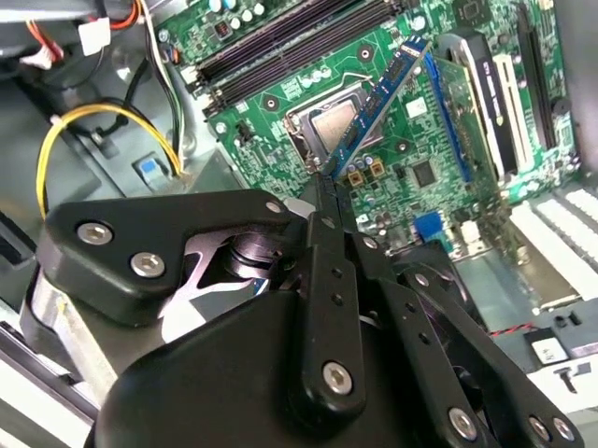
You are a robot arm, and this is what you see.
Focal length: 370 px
From the camera's viewpoint, the farther of the memory stick located at <378, 98> and the spot at <462, 391> is the memory stick located at <378, 98>.
Given the spot at <136, 78> and the spot at <491, 104>, the farther one from the lens is the spot at <136, 78>.
The spot at <184, 36> lies at roughly 25.3 cm from the camera.
The spot at <465, 125> and the spot at <194, 273> differ in depth, and the closer of them is the spot at <194, 273>.
The camera is separated from the spot at <556, 119> by 27.3 cm.
